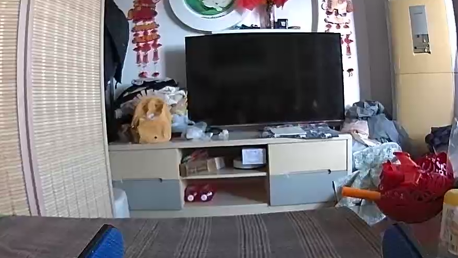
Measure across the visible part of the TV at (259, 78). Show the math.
Physical size ≈ 108.0 cm
Edges: (186, 79), (343, 77)
Size in pixels = √((343 - 186)² + (79 - 77)²) = 157 px
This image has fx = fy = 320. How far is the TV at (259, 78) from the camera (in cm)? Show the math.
Distance = focal length · physical size / size in pixels = 320 · 108.0 / 157 = 220.1 cm
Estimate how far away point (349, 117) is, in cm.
211.4
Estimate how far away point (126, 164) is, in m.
1.743
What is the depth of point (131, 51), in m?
2.198
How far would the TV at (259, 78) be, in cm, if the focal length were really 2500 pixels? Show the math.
Distance = focal length · physical size / size in pixels = 2500 · 108.0 / 157 = 1719.7 cm
